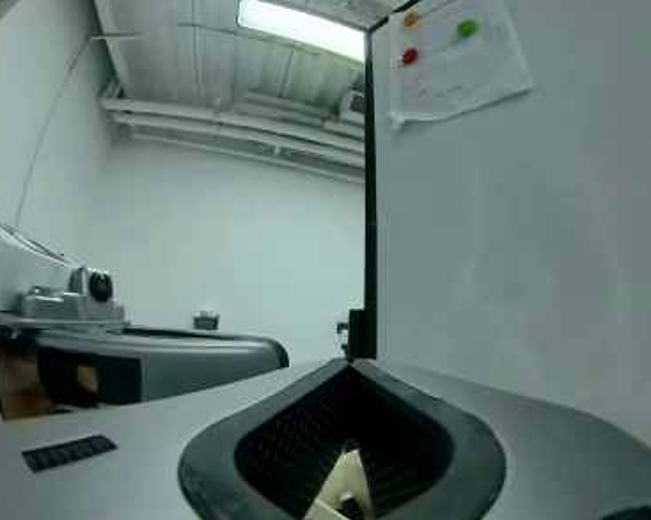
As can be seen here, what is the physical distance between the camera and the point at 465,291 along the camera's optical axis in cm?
25.0

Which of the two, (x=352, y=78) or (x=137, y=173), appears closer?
(x=352, y=78)

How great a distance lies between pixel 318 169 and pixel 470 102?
2.362 meters

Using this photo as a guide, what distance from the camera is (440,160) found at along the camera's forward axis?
11.43 inches

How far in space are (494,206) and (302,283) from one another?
224.7 cm

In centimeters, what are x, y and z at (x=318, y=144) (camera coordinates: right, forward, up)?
(-7.2, 219.2, 99.8)

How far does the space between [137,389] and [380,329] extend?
27.2 cm

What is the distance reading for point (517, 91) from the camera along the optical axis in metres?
0.220

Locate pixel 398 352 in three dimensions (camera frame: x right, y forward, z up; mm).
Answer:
(82, 297, -107)

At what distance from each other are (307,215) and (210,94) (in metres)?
1.478

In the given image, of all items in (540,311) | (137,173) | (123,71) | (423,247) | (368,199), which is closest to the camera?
(540,311)

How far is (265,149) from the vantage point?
242.6 centimetres

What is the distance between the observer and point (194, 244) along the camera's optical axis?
2204mm

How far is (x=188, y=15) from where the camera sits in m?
1.316

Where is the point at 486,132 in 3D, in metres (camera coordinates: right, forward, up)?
(0.181, 0.248, 0.141)

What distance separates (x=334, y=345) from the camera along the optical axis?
7.991 feet

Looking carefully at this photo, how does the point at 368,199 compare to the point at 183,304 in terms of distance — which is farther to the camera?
the point at 183,304

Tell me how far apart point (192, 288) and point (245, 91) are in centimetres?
177.0

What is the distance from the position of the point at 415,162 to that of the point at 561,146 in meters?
0.171

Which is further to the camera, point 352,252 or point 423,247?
point 352,252

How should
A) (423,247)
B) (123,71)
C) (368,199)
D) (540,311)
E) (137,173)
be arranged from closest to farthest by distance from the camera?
(540,311) → (423,247) → (368,199) → (123,71) → (137,173)

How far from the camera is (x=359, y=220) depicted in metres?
2.691

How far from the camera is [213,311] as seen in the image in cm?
217.7
